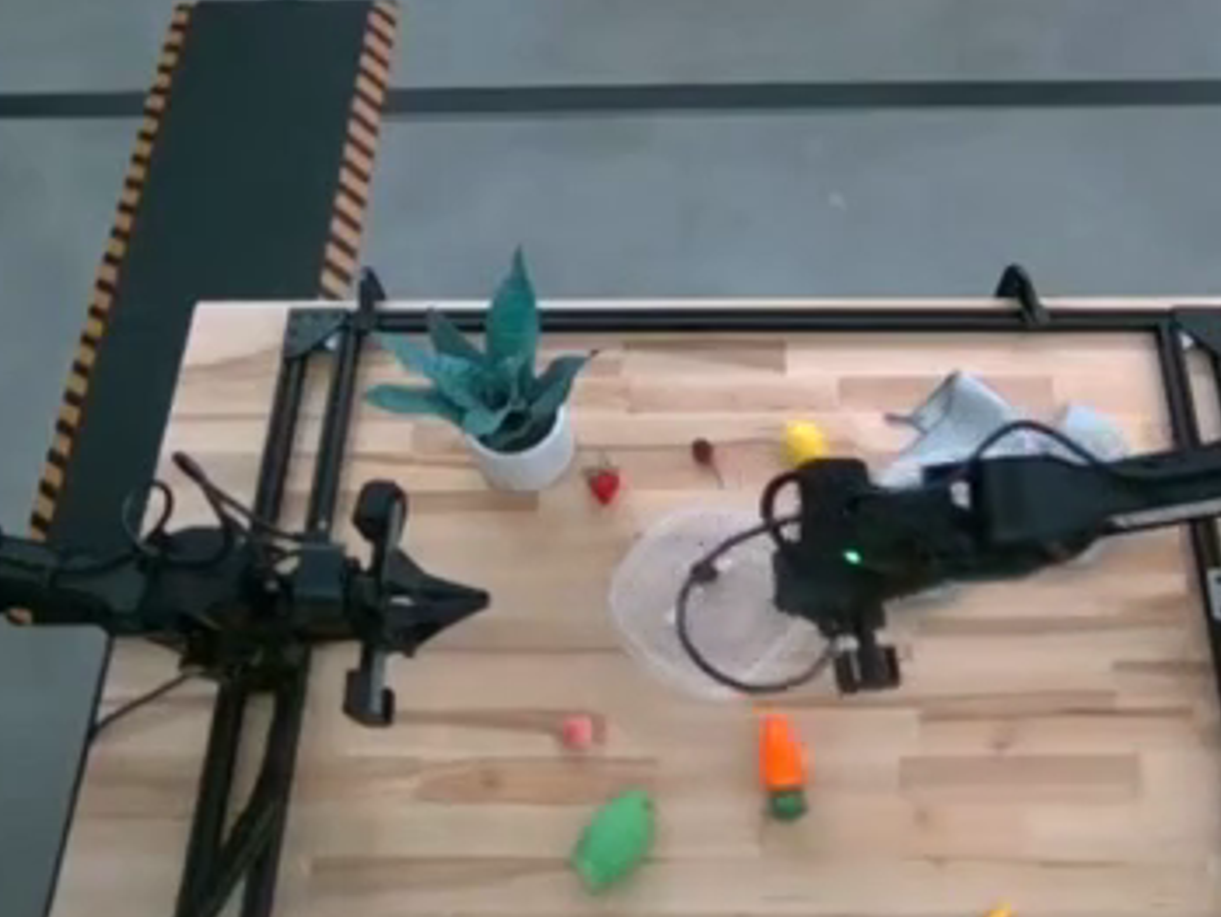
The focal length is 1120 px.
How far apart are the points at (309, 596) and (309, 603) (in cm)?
0.5
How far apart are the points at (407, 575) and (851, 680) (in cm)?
34.7
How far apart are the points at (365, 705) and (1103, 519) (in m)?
0.528
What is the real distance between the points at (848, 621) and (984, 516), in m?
0.169
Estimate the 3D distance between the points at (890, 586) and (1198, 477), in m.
0.227
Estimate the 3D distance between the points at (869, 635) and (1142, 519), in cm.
23.9
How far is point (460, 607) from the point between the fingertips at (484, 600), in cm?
2.0
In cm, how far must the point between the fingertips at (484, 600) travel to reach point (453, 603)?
2.4
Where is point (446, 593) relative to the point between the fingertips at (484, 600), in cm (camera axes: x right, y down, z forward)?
-2.8, -0.6, -0.7
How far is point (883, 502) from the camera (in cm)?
72.2
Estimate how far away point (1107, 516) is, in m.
0.702
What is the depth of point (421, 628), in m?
0.869
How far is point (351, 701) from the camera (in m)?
0.807
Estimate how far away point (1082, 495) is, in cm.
71.2
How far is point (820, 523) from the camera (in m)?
0.756
